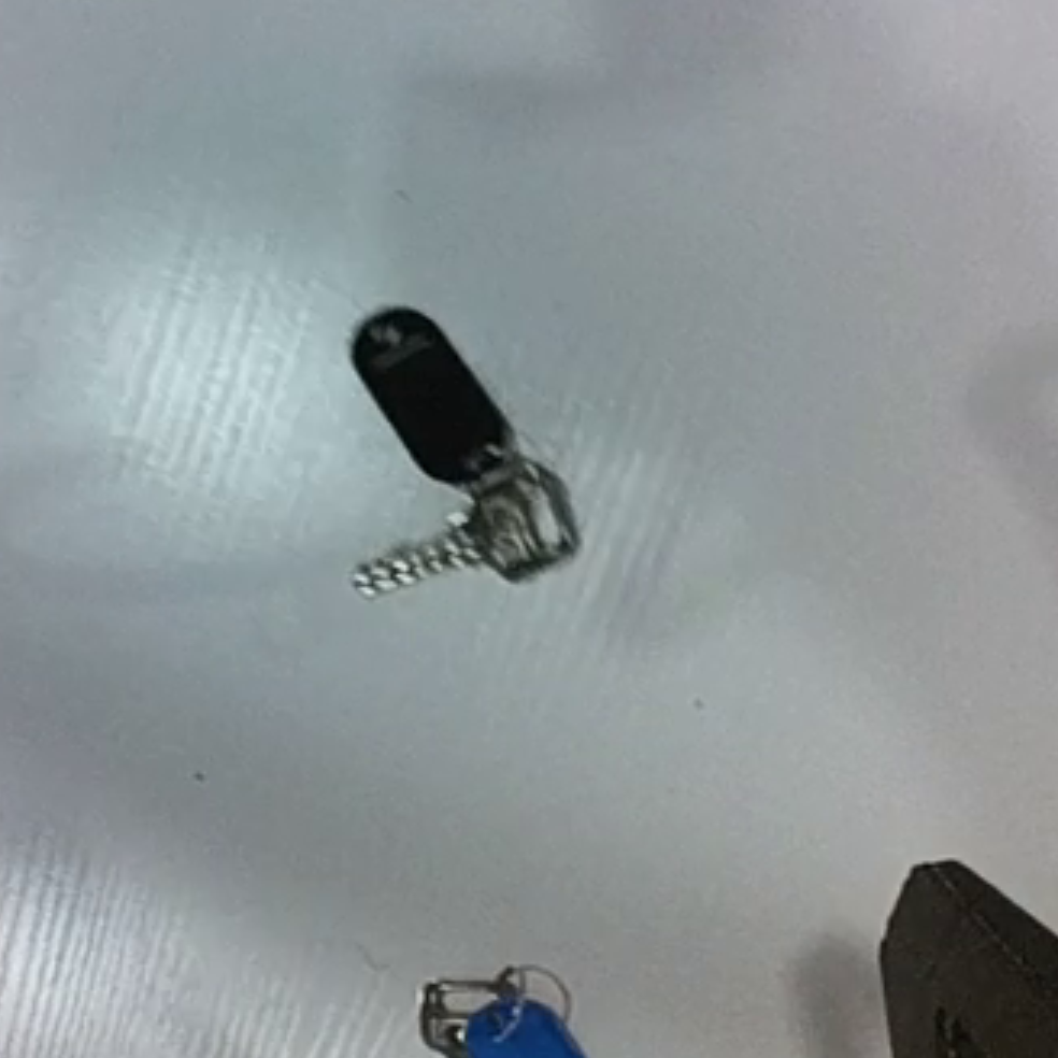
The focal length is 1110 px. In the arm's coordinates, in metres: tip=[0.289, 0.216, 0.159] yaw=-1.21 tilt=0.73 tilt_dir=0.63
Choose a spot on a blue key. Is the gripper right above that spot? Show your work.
Blue key: pixel (520, 1046)
Where the gripper would land: (603, 767)
Gap right in the image ≈ -0.019 m
Gap up in the image ≈ -0.067 m
Image right, in the arm's axes = (cos(yaw), sin(yaw)) = (cos(-1.21), sin(-1.21)) = (0.353, -0.936)
Image up, in the arm's axes = (-sin(yaw), cos(yaw)) = (0.936, 0.353)
Move = gap right × image right + gap up × image up = -0.019 × (0.353, -0.936) + (-0.067) × (0.936, 0.353) = (-0.069, -0.006) m
Goal = tip + move = (0.289, 0.216) + (-0.069, -0.006) = (0.220, 0.210) m
Length of the move = √((-0.069)² + (-0.006)²) = 0.069 m
Lined up (within 0.02 m)? 0.069 ≥ 0.02, so no
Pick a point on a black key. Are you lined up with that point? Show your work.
Black key: pixel (443, 417)
Where the gripper would land: (603, 767)
Gap right in the image ≈ -0.035 m
Gap up in the image ≈ 0.080 m
Image right, in the arm's axes = (cos(yaw), sin(yaw)) = (cos(-1.21), sin(-1.21)) = (0.353, -0.936)
Image up, in the arm's axes = (-sin(yaw), cos(yaw)) = (0.936, 0.353)
Move = gap right × image right + gap up × image up = -0.035 × (0.353, -0.936) + 0.080 × (0.936, 0.353) = (0.063, 0.061) m
Goal = tip + move = (0.289, 0.216) + (0.063, 0.061) = (0.352, 0.277) m
Length of the move = √(0.063² + 0.061²) = 0.088 m
Lined up (within 0.02 m)? 0.088 ≥ 0.02, so no
